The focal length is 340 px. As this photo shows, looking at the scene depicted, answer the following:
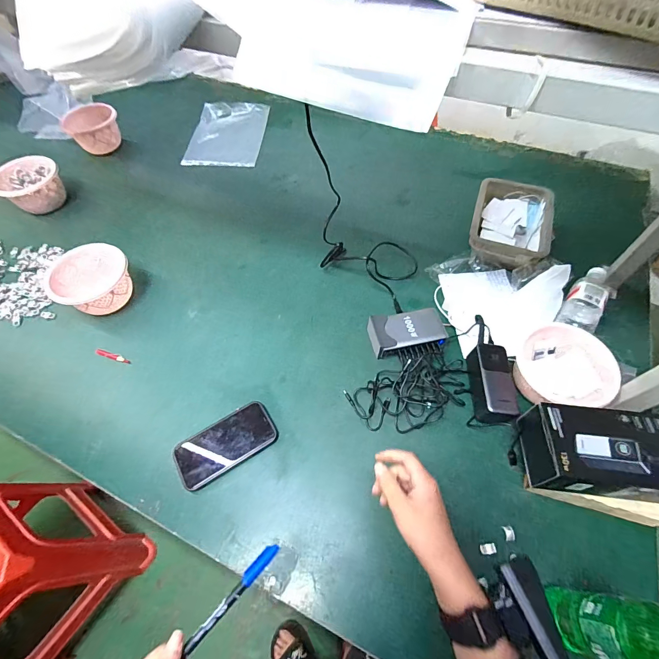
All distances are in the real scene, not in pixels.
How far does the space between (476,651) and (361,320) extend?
1.637 ft

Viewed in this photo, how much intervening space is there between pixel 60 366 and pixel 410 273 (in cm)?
72.2

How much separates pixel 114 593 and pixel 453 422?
3.654ft

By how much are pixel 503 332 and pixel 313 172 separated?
624 millimetres

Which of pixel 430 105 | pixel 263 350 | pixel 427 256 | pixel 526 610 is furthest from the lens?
pixel 427 256

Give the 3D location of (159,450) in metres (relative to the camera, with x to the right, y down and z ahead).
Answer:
(-0.281, 0.200, 0.565)

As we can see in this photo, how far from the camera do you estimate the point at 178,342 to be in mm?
683

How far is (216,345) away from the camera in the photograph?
0.669 m

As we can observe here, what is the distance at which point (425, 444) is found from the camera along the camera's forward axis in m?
0.554

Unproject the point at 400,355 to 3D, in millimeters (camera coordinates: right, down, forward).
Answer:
(130, 47, 623)

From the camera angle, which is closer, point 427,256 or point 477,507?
point 477,507

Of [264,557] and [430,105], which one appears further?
[264,557]

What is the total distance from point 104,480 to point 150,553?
659 millimetres

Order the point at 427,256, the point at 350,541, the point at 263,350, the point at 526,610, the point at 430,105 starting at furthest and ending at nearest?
the point at 427,256 > the point at 263,350 > the point at 350,541 > the point at 430,105 > the point at 526,610

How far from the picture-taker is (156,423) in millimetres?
595

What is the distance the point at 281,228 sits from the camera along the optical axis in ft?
2.695

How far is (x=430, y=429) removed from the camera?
0.565 meters

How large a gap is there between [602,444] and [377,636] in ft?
1.245

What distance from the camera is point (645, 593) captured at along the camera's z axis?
0.440 meters

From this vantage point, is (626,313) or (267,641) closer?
(626,313)

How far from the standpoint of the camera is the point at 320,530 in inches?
19.53

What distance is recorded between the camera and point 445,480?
52.5cm

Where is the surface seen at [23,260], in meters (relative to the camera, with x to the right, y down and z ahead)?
(-0.677, -0.153, 0.757)
